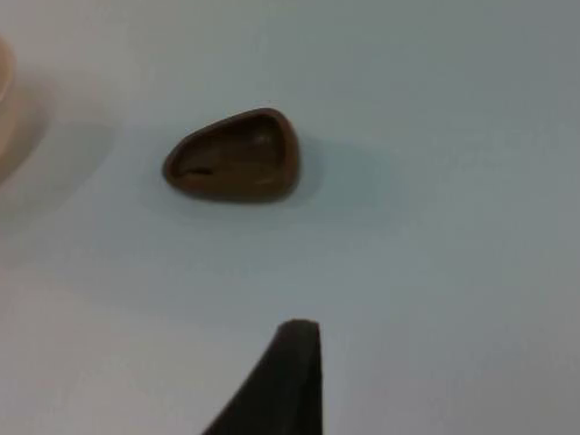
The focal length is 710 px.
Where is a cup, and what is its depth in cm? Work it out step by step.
Position in the image: (233, 157)
Endpoints: (167, 155), (299, 155)
Size in pixels = 299 - 167 = 132 px
Real size ≈ 9.3 cm
Depth = focal length · real size / size in pixels = 710 · 9.3 / 132 = 50.0 cm
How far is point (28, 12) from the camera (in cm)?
63.7
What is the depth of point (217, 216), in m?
0.483
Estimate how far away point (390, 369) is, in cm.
40.8
